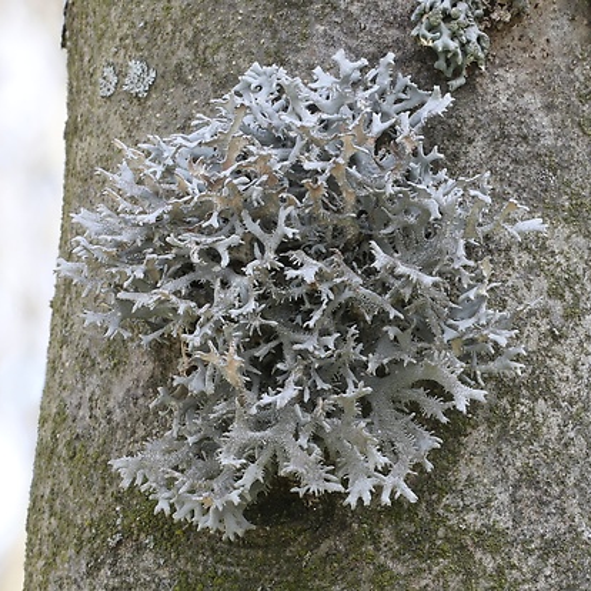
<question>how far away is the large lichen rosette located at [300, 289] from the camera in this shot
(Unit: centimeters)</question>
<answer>25.2 centimeters</answer>
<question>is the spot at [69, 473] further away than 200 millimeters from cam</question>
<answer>Yep</answer>
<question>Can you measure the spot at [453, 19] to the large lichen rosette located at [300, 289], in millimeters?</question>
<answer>67 millimeters</answer>
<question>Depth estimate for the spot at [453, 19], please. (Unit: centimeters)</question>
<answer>27.7 centimeters</answer>
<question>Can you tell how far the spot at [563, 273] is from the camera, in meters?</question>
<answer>0.271 meters</answer>
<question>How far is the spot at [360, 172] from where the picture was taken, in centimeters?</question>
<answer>25.7 centimeters</answer>
